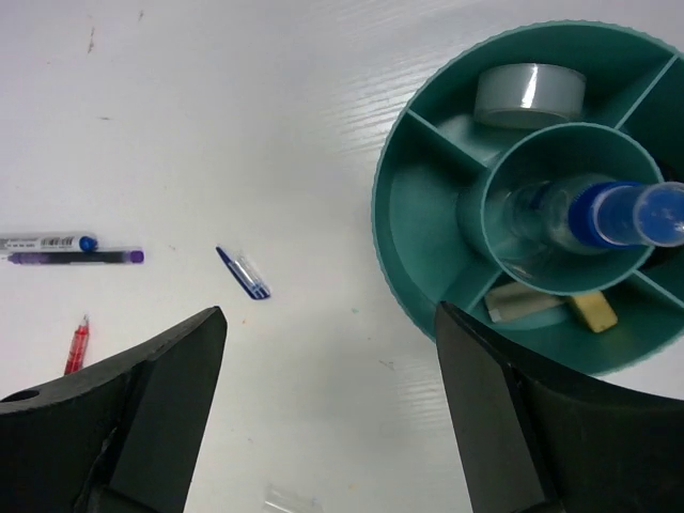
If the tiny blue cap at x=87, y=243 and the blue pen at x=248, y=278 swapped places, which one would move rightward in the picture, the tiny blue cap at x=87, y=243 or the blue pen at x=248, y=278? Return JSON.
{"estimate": "the tiny blue cap"}
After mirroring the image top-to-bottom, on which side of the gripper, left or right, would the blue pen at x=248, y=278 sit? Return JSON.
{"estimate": "left"}
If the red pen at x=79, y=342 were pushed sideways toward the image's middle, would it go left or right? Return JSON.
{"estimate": "right"}
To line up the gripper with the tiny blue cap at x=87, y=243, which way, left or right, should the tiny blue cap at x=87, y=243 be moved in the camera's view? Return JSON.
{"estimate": "right"}
